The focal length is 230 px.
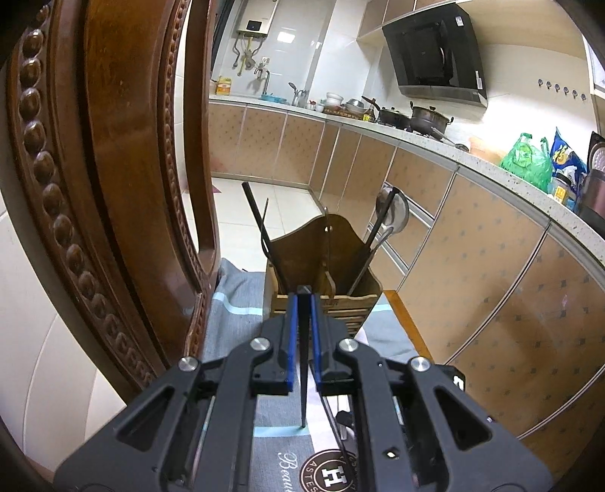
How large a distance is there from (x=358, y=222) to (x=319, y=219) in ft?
3.569

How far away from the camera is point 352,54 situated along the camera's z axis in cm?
176.4

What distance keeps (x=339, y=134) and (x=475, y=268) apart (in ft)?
4.780

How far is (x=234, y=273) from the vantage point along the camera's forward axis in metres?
0.431

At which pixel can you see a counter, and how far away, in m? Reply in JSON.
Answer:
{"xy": [434, 145], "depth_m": 0.743}

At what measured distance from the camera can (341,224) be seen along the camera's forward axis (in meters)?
0.292

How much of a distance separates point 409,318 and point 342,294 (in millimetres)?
216

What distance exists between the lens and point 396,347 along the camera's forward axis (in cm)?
35.3

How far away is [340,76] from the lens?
1.896m

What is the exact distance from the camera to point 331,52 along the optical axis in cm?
173.9

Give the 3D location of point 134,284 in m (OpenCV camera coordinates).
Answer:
(-0.109, 0.028, 0.119)

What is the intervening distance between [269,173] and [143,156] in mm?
2151

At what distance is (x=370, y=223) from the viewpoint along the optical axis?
119.7cm

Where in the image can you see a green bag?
[528,161]

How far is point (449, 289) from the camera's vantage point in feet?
2.189

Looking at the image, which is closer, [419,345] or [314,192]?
[419,345]

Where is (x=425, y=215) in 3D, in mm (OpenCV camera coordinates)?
(479, -99, 816)

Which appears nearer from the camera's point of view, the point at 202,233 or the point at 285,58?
the point at 202,233

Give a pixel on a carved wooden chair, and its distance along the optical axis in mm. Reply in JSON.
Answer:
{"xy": [112, 182], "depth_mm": 95}

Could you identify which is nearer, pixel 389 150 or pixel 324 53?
pixel 389 150
